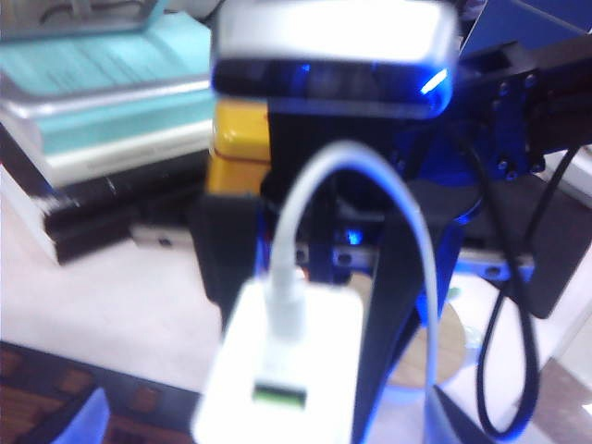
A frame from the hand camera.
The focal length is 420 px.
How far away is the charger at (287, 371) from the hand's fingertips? About 0.7cm.
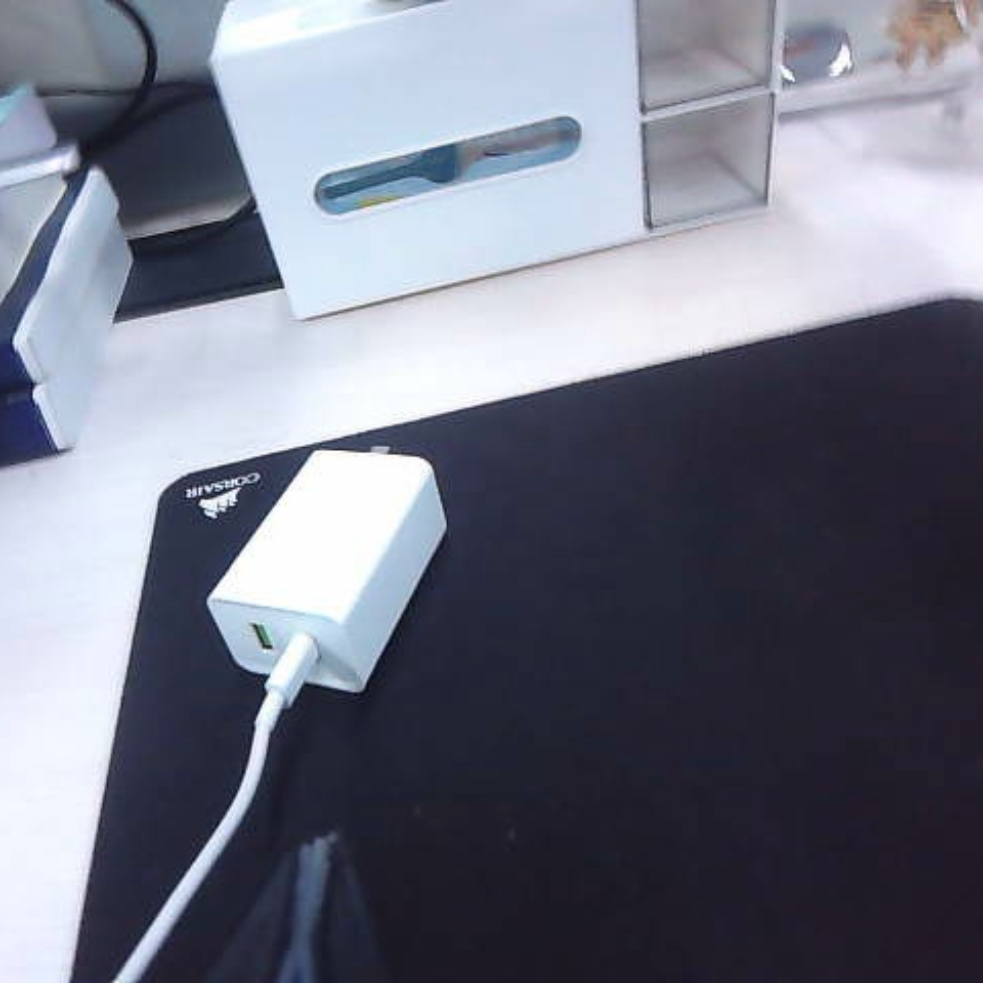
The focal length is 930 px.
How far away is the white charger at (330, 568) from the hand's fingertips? About 16.6cm.
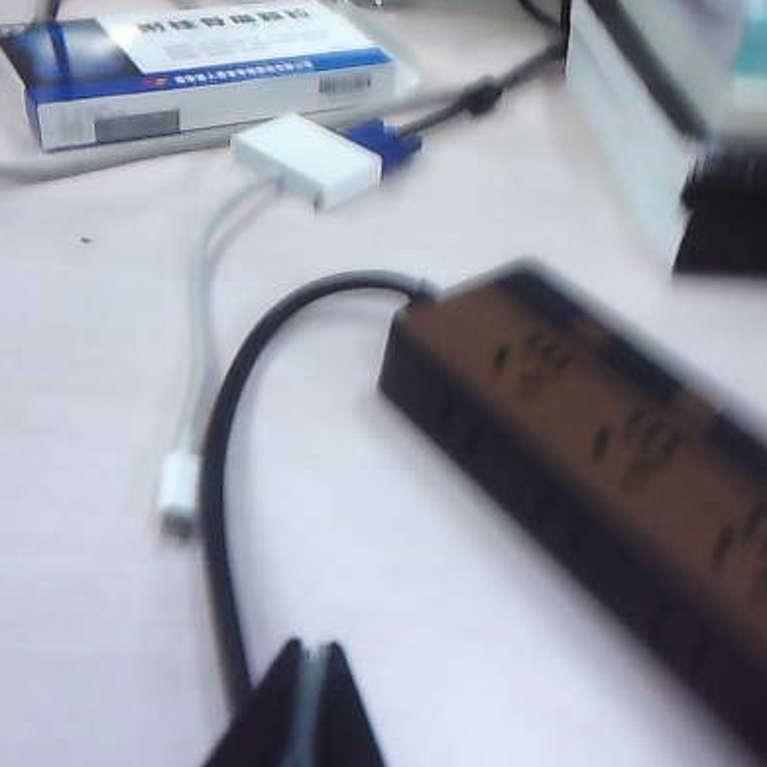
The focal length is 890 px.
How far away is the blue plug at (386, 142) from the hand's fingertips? About 35.5cm.
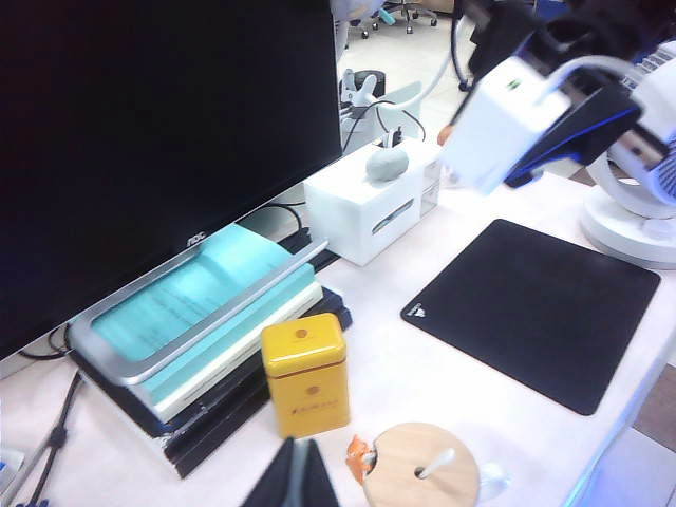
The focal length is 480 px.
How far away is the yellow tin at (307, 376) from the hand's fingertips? About 40.6cm.
